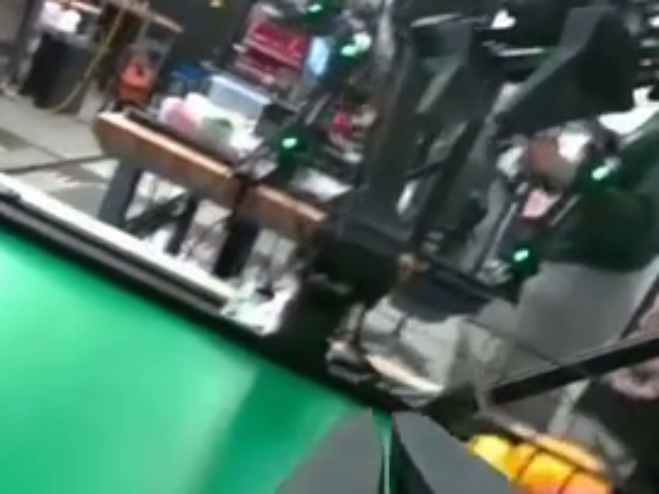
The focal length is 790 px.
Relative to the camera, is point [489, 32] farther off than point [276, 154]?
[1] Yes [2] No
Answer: [2]
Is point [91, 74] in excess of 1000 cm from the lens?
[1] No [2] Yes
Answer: [1]
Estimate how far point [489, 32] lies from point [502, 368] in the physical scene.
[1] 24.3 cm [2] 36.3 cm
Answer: [2]
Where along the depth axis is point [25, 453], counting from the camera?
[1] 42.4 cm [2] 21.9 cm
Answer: [1]
